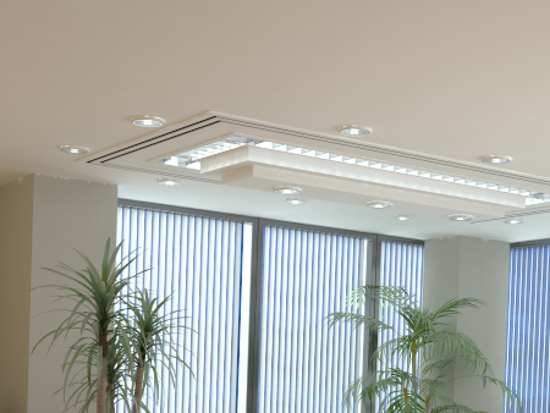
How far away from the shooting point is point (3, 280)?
395 inches

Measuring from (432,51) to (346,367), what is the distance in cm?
688

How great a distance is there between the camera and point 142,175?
949 cm

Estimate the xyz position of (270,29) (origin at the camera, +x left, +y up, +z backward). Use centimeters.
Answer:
(2, 85, -556)

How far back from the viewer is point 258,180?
27.9 feet

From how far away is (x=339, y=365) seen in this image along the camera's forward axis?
39.9 ft

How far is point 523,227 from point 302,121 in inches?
195

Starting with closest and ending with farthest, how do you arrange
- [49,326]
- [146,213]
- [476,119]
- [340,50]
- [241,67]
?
1. [340,50]
2. [241,67]
3. [476,119]
4. [49,326]
5. [146,213]

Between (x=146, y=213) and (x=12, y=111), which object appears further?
(x=146, y=213)

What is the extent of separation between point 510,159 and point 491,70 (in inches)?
88.2

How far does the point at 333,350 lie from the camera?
12142 millimetres

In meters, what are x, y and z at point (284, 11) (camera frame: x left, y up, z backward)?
(-0.04, 0.89, -5.29)

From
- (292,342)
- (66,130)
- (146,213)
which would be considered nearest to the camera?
(66,130)

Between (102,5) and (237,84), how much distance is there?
1.39 meters

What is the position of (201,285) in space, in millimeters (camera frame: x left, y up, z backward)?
(771, -817, -11296)

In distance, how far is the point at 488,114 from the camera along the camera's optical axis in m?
6.98

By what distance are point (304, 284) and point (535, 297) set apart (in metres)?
2.74

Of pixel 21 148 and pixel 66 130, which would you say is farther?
pixel 21 148

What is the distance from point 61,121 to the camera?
765 centimetres

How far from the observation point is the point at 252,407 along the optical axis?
11.3 metres

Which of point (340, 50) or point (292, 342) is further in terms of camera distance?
point (292, 342)

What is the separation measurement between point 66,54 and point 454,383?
23.8 ft

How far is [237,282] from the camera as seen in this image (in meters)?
11.5
